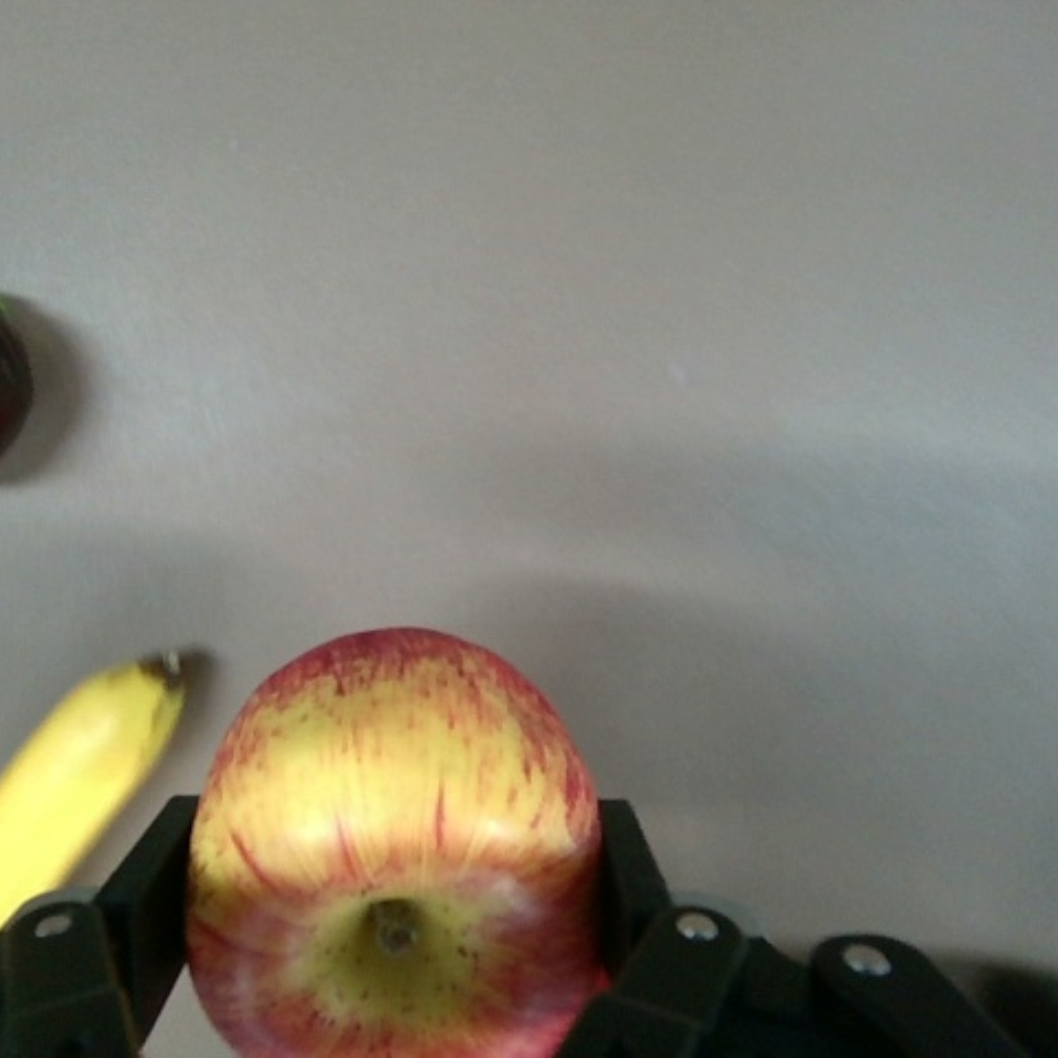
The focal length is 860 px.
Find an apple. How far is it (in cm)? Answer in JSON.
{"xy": [393, 851], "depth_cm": 11.7}
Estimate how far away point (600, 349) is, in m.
0.283
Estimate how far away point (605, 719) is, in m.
0.297
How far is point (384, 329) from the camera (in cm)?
28.1
